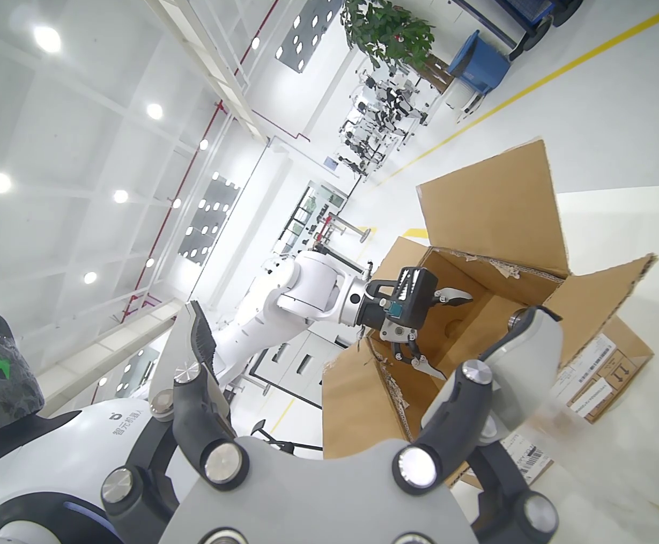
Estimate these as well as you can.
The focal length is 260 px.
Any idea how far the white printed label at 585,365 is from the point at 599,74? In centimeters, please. 206.0
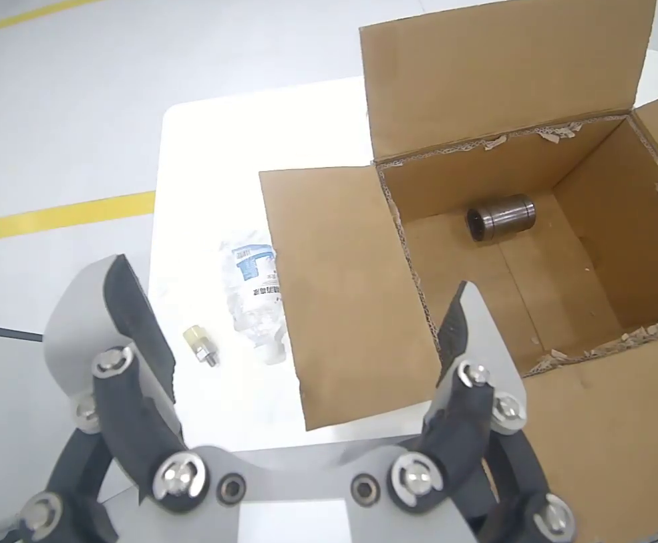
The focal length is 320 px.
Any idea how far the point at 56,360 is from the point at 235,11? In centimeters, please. 205.9
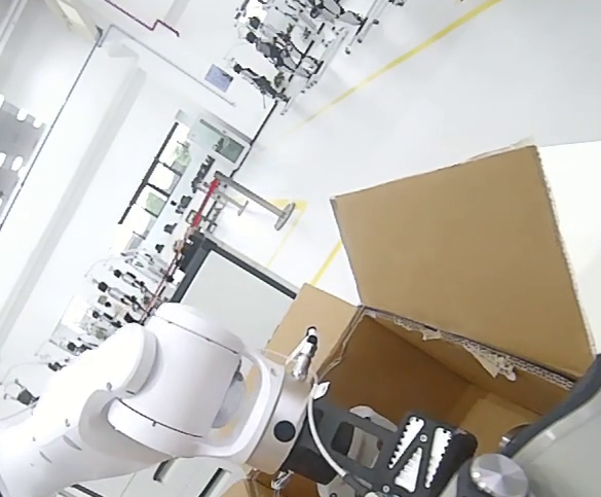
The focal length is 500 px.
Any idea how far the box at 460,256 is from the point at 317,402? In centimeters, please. 13.2
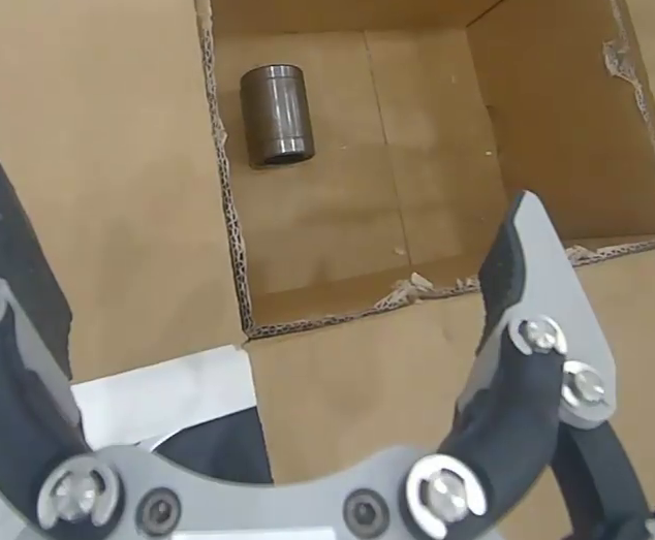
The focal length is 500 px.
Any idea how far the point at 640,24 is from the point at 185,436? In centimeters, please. 44.0
